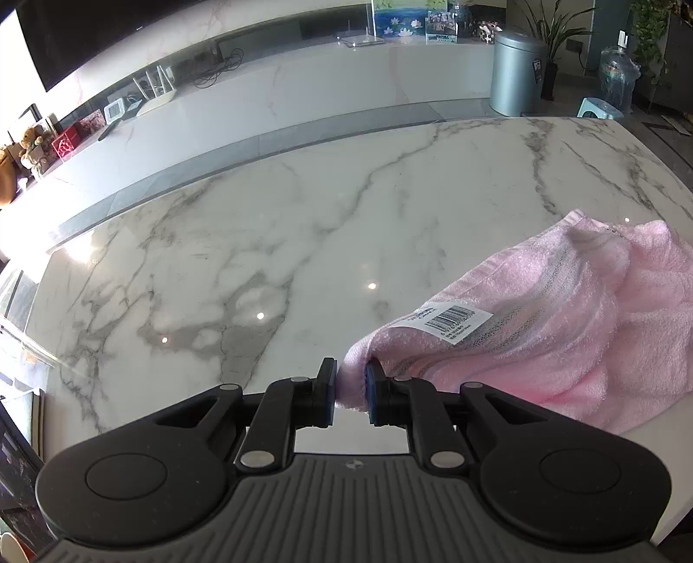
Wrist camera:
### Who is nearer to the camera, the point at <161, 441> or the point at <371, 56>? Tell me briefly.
Closer: the point at <161, 441>

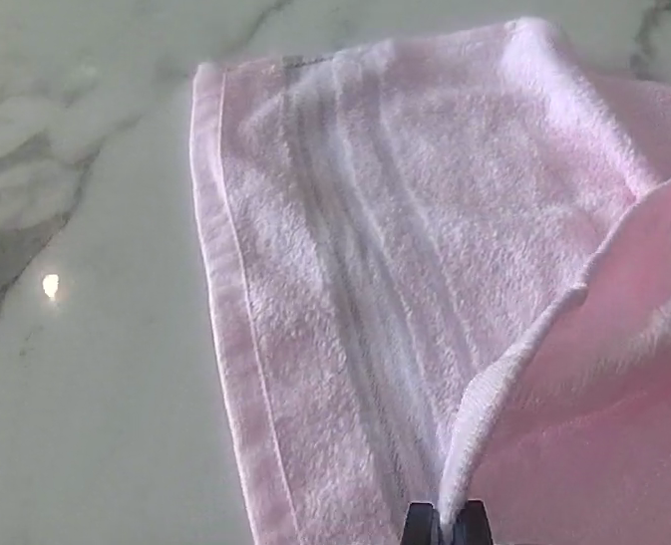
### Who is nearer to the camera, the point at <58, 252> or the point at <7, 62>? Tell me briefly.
Closer: the point at <58, 252>

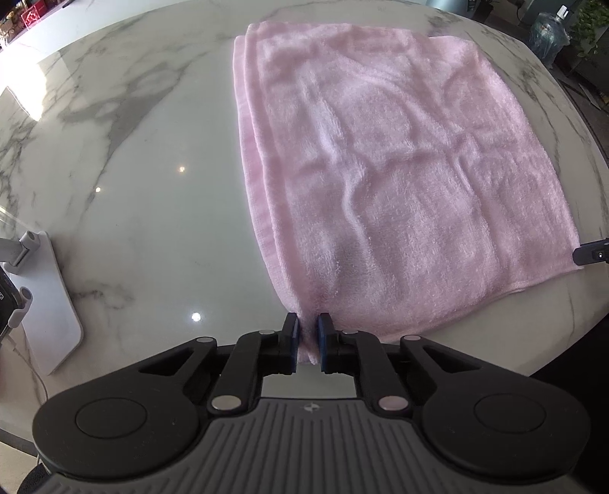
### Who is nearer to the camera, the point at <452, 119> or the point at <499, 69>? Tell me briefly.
Closer: the point at <452, 119>

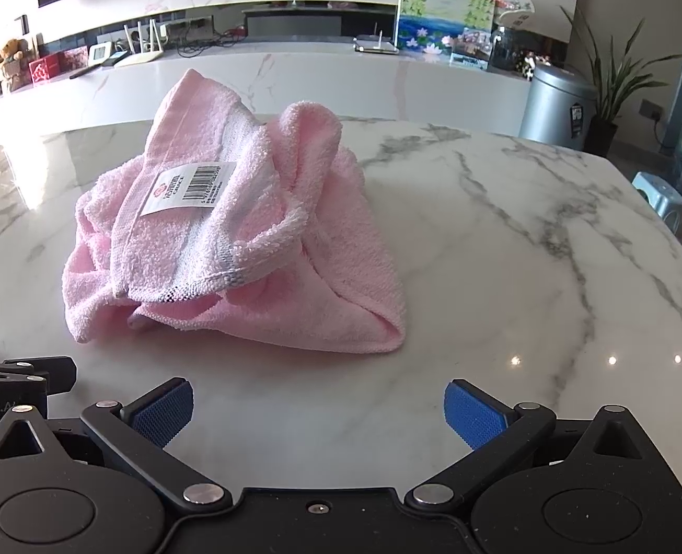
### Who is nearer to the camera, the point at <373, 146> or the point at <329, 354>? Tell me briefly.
Closer: the point at <329, 354>

